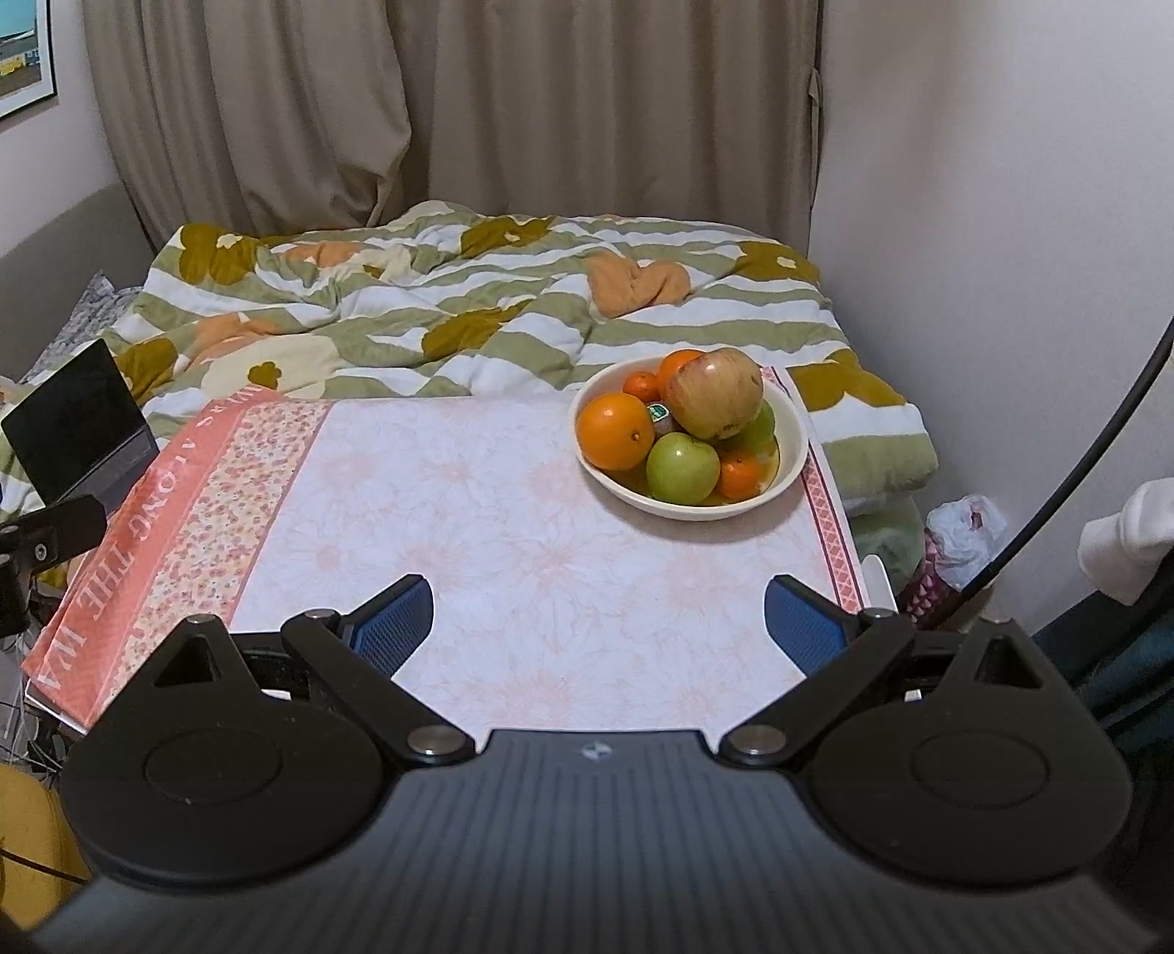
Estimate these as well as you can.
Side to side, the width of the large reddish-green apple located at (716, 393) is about 7.2 cm.
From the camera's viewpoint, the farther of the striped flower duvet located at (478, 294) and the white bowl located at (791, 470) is the striped flower duvet.
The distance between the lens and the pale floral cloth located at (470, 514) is 42.2 cm.
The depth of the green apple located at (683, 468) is 39.1 cm.
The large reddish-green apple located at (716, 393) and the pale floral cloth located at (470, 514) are 20.9 cm apart.
